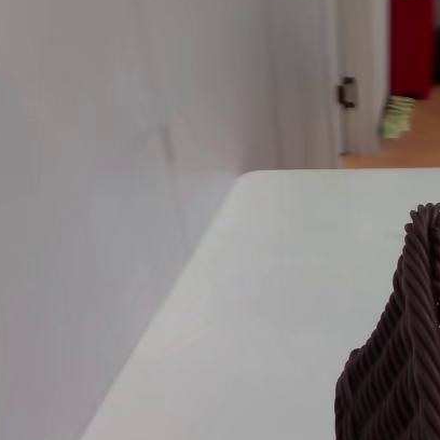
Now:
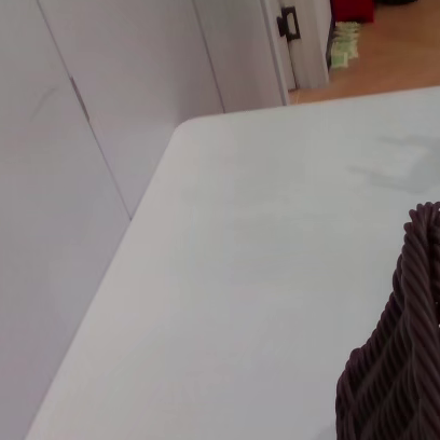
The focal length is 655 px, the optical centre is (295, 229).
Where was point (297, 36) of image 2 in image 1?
[353, 104]
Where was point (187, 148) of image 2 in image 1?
[246, 196]
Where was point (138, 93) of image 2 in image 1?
[211, 142]
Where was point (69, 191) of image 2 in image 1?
[144, 222]
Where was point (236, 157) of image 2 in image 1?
[291, 211]
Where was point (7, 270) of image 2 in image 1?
[86, 283]
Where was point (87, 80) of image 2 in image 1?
[172, 126]
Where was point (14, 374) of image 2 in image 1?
[78, 378]
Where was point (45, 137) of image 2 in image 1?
[132, 172]
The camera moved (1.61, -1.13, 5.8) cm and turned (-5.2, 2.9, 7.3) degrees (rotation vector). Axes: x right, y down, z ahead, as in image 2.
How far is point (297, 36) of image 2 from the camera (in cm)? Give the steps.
Match in image 1: (353, 104)
Lens distortion: small
With the camera's turn undone = (353, 104) rotated by (5.2, -2.9, -7.3) degrees = (300, 37)
Parallax in x = 300 - 297 = 3 px, too small to triangulate
Depth ~ 252.7 cm
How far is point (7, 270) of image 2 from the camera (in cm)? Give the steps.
Match in image 1: (86, 283)
Lens distortion: small
With the camera's turn undone = (86, 283) rotated by (5.2, -2.9, -7.3) degrees = (55, 253)
Parallax in x = 55 - 7 = 48 px
Pixels from centre = 55 - 295 = -240 px
Depth = (focal length * move right - pixels from centre * move ahead) / parallax = (655 * 1.61 - (-240) * 5.8) / 48 = (1054.55 - (-1392)) / 48 = 2446.55 / 48 = 51.0 cm
